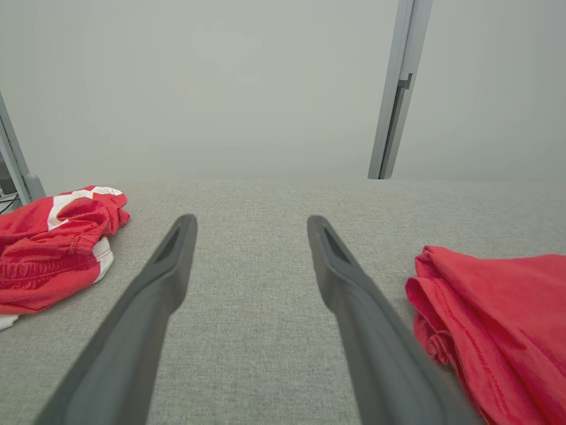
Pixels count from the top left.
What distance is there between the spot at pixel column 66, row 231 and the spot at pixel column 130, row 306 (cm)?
The Euclidean distance from the spot at pixel column 66, row 231 to the spot at pixel column 130, row 306 measures 26.7 cm.

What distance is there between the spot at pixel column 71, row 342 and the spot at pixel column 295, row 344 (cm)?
The Euclidean distance from the spot at pixel column 71, row 342 to the spot at pixel column 295, row 344 measures 17.2 cm.

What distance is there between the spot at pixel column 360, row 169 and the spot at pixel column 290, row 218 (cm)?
The Euclidean distance from the spot at pixel column 360, row 169 to the spot at pixel column 290, row 218 measures 49.1 cm.

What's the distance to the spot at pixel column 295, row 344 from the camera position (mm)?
The estimated depth of the spot at pixel column 295, row 344 from the camera is 215 mm.

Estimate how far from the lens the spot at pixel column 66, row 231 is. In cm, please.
The z-distance from the camera to the spot at pixel column 66, row 231 is 26.5 cm.

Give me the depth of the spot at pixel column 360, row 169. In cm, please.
In camera coordinates, the spot at pixel column 360, row 169 has a depth of 79.1 cm.

